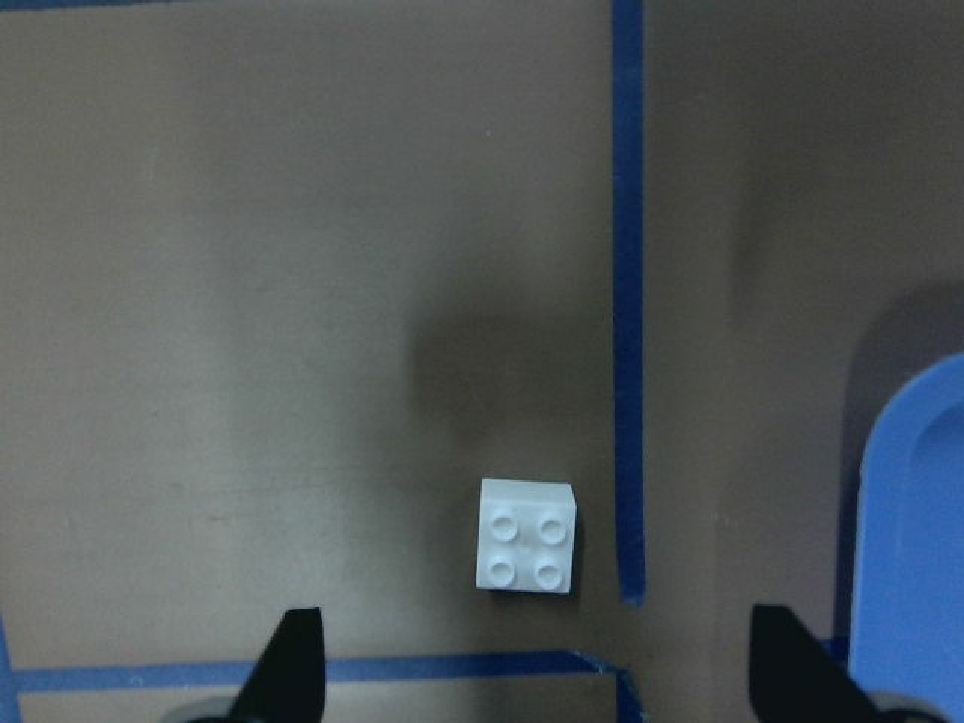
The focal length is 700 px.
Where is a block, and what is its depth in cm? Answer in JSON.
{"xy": [527, 518], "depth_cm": 24.2}
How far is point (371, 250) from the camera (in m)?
0.235
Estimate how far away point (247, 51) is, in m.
0.222
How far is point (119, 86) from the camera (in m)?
0.225
